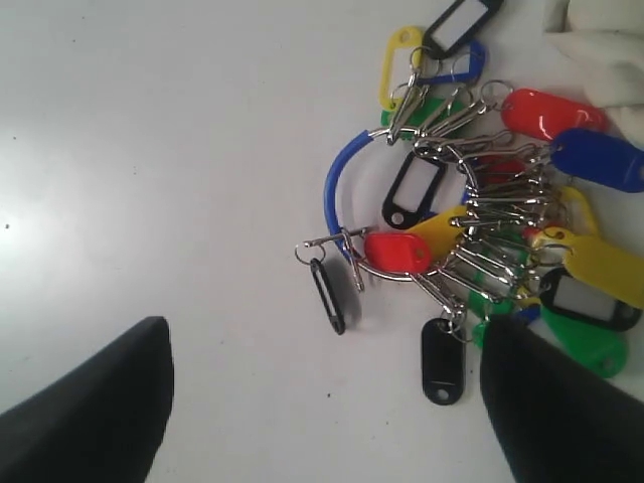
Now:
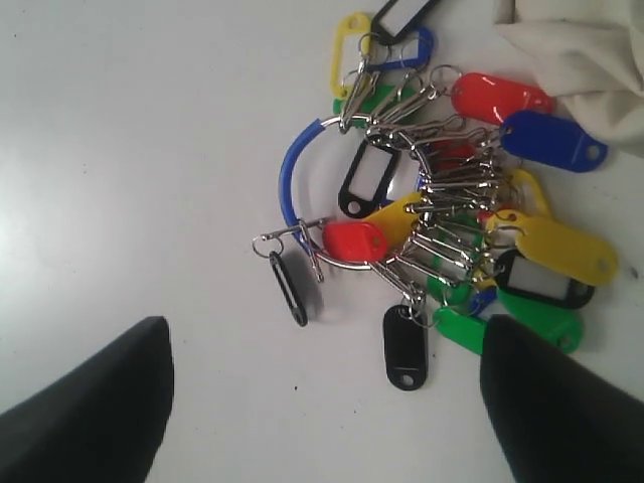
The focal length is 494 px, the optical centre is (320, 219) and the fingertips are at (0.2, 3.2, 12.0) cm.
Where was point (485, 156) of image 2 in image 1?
[535, 172]
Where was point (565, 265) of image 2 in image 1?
[612, 286]
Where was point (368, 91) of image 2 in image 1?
[417, 103]
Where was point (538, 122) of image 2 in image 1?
[590, 140]
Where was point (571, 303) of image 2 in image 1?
[616, 325]
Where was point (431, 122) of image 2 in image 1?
[479, 136]
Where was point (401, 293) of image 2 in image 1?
[442, 306]
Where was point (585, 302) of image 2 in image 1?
[631, 325]
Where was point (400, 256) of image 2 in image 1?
[443, 269]
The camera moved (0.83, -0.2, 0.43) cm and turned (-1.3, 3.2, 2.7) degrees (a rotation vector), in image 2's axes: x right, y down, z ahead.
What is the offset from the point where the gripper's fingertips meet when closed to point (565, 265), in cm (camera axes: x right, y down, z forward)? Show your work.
Match in image 1: (612, 286)
Lens distortion: small
Corrected for the turn = (612, 286) rotated by (1.3, -3.2, -2.7) degrees = (578, 260)
Parallax in x = 578 − 565 = 13 px
Pixels from centre = 578 − 320 = 258 px
Depth = (focal length × move right − pixels from centre × move ahead) ÷ parallax = (494 × 0.83 − 258 × 0.43) ÷ 13 = (410.02 − 110.94) ÷ 13 = 299.08 ÷ 13 = 23.0 cm
Right of the camera ≈ 11.2 cm
Down from the camera ≈ 2.1 cm
Offset = (right, down, depth) − fingertips = (11.2, 2.1, 23.0) − (0.2, 3.2, 12.0) = (11.0, -1.1, 11.0) cm
Between the fingers? no
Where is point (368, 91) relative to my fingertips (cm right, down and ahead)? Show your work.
Match in image 1: (417, 103)
Lens distortion: small
Corrected for the turn = (417, 103) rotated by (1.3, -3.2, -2.7) degrees = (383, 88)
Parallax in x = 383 − 368 = 15 px
Pixels from centre = 383 − 320 = 63 px
Depth = (focal length × move right − pixels from centre × move ahead) ÷ parallax = (494 × 0.83 − 63 × 0.43) ÷ 15 = (410.02 − 27.09) ÷ 15 = 382.93 ÷ 15 = 25.5 cm
Right of the camera = (x − centre x) × depth ÷ focal length = (368 − 320) × 25.5 ÷ 494 = 2.5 cm
Down from the camera = (y − centre y) × depth ÷ focal length = (91 − 219) × 25.5 ÷ 494 = -6.6 cm
Offset = (right, down, depth) − fingertips = (2.5, -6.6, 25.5) − (0.2, 3.2, 12.0) = (2.3, -9.8, 13.5) cm
Between the fingers? no
